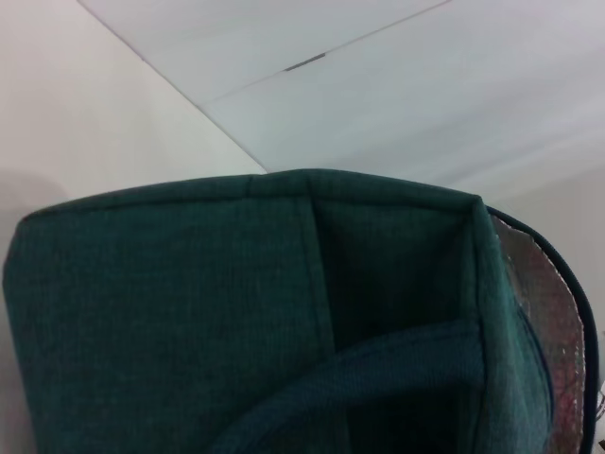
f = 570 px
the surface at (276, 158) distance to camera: 79.6 centimetres
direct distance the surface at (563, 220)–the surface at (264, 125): 107.6 centimetres
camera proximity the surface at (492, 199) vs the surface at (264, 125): the surface at (264, 125)
